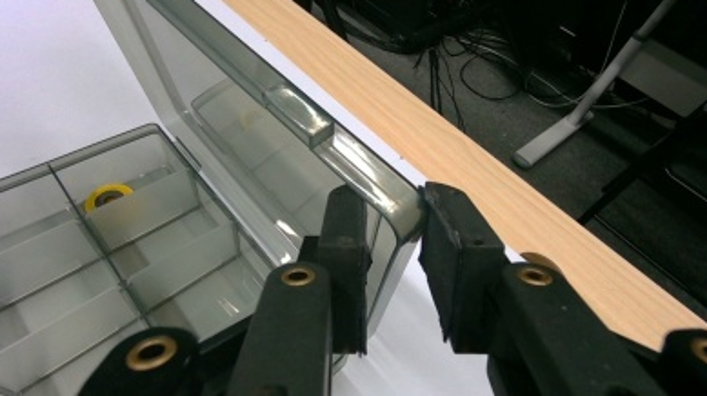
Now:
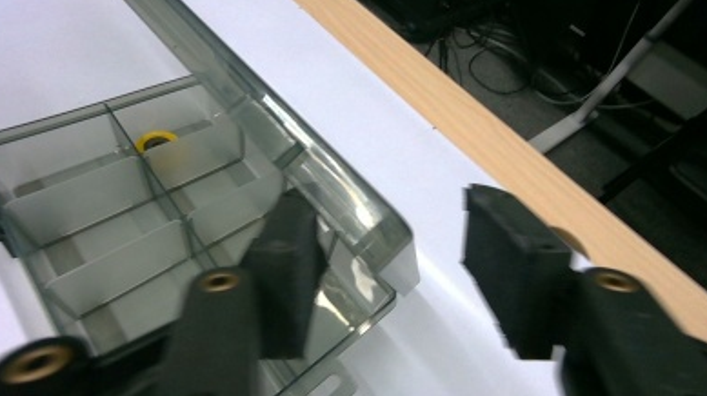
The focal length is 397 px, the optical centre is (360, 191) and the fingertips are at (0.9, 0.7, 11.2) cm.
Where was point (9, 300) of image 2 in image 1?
out of view
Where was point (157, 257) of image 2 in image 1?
[104, 320]
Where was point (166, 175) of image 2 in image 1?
[115, 232]
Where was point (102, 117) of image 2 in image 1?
[47, 177]
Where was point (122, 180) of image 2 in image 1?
[72, 239]
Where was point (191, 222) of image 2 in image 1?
[134, 283]
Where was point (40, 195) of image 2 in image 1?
out of view
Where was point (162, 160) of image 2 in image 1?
[109, 219]
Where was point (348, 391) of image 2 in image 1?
out of view
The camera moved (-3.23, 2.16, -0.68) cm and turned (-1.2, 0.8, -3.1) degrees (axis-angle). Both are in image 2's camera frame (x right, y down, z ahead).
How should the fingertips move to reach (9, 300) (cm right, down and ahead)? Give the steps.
In image 1: out of view, so can't triangulate
Depth ~ 19.7 cm
Right of the camera ~ -17.6 cm
Down from the camera ~ 5.5 cm
Offset = (right, down, depth) - fingertips = (-17.6, 5.5, 19.7) - (0.9, 0.7, 11.2) = (-18.5, 4.8, 8.5) cm
Between the fingers? no
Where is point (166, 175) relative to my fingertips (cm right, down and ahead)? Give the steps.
In image 1: (115, 232)
Lens distortion: small
Without the rotation = (115, 232) rotated by (1.2, -0.8, 3.1) degrees = (106, 210)
Parallax in x = 106 - 166 = -60 px
Pixels from centre = 106 - 360 = -254 px
Depth = (focal length * move right - pixels from centre * move ahead) / parallax = (397 * (-3.23) - (-254) * (-0.68)) / (-60) = (-1282.31 - 172.72) / (-60) = -1455.03 / (-60) = 24.3 cm
Right of the camera ~ -12.0 cm
Down from the camera ~ -1.0 cm
Offset = (right, down, depth) - fingertips = (-12.0, -1.0, 24.3) - (0.9, 0.7, 11.2) = (-12.9, -1.7, 13.1) cm
Between the fingers? no
